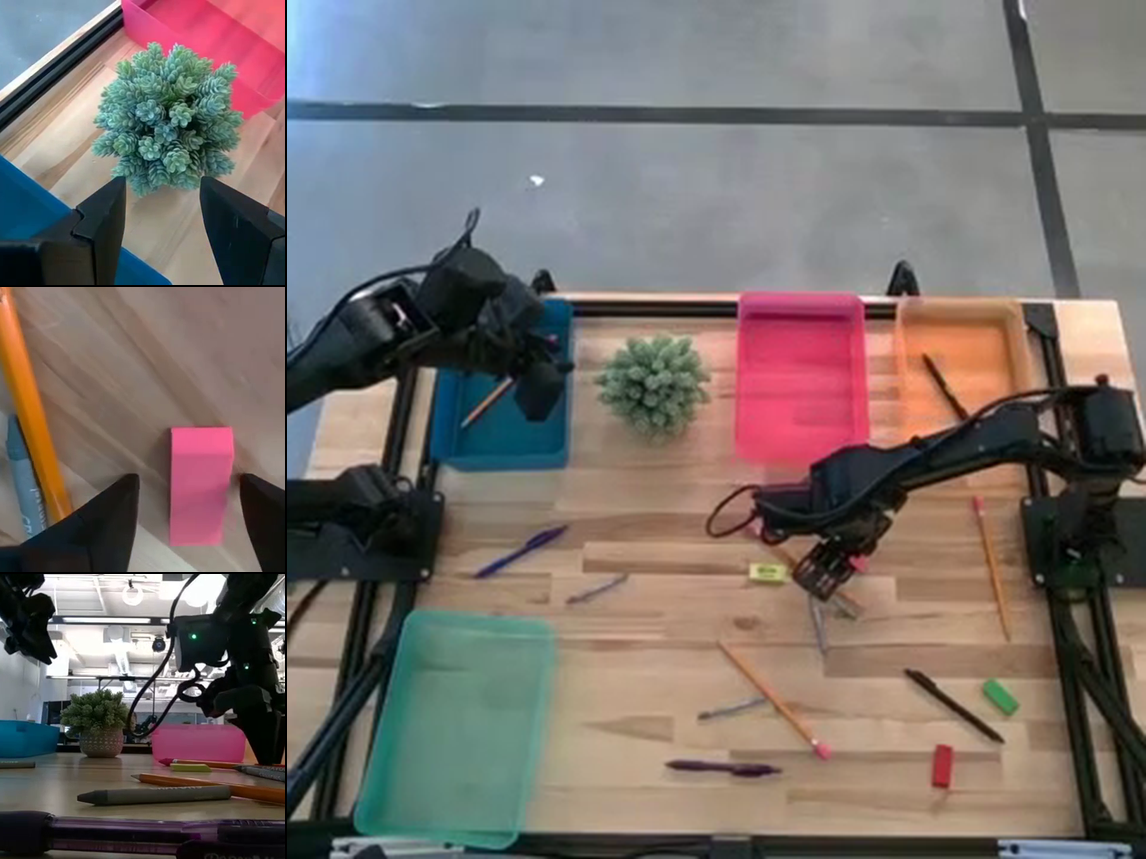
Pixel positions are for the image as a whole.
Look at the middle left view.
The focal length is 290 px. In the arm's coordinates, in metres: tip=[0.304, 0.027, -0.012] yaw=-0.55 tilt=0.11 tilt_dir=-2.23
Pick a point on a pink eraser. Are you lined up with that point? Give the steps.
Pink eraser: at (201, 497)
Where the gripper would land: (192, 485)
Error right in the image ≈ 0.003 m
Error up in the image ≈ -0.002 m
Image right, in the arm's axes = (cos(yaw), sin(yaw)) = (cos(-0.55), sin(-0.55)) = (0.853, -0.523)
Image up, in the arm's axes = (-sin(yaw), cos(yaw)) = (0.523, 0.853)
Move = error right × image right + error up × image up = 0.003 × (0.853, -0.523) + (-0.002) × (0.523, 0.853) = (0.002, -0.003) m
New position = tip + move = (0.304, 0.027) + (0.002, -0.003) = (0.306, 0.024) m
Distance to move = √(0.002² + (-0.003)²) = 0.004 m
Lined up (within 0.02 m)? 0.004 < 0.02, so yes
